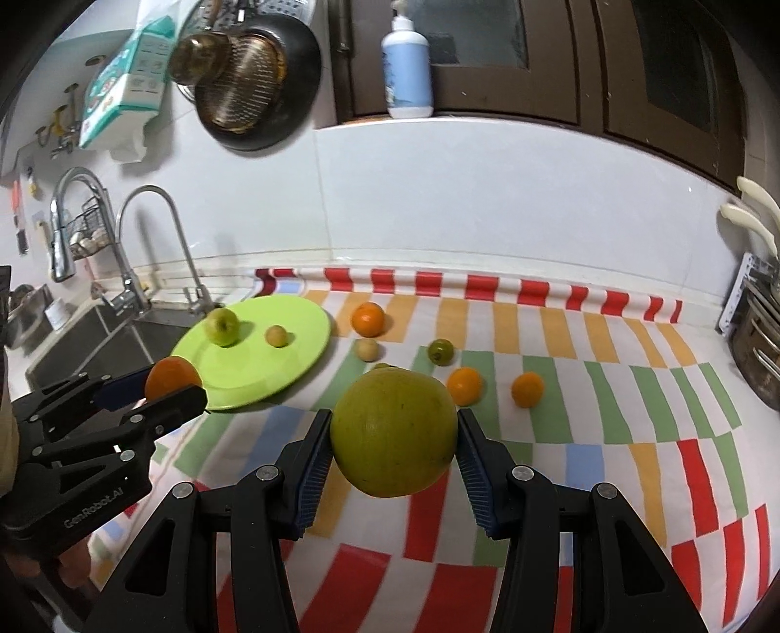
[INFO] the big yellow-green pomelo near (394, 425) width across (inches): 1.7
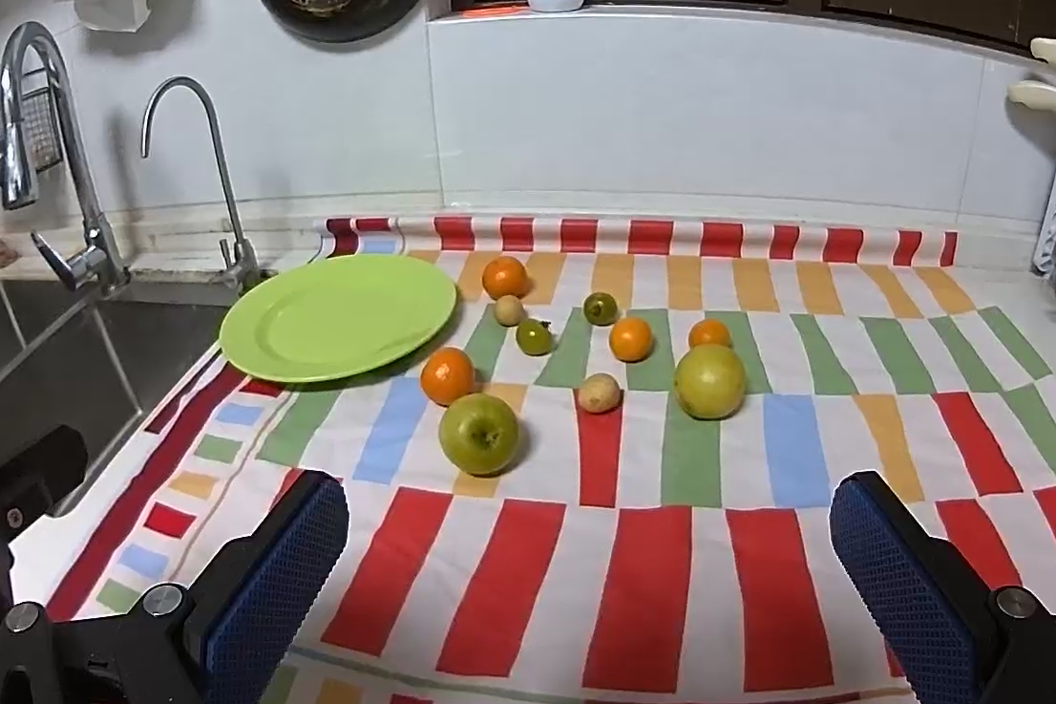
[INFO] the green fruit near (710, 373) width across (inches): 1.9
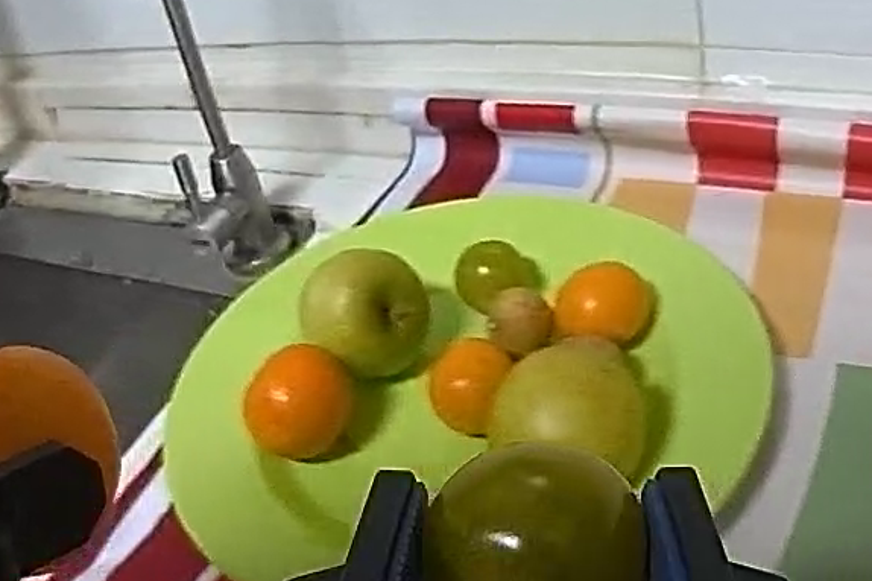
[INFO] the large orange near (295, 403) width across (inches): 1.4
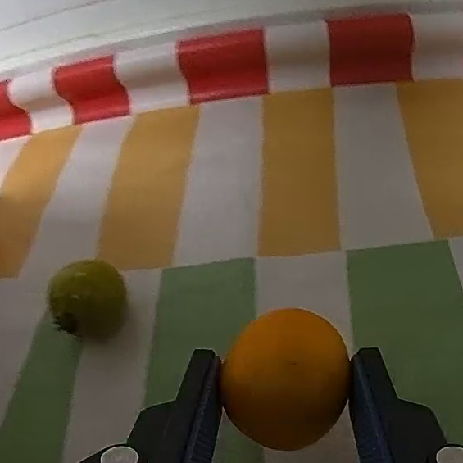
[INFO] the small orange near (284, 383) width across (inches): 1.1
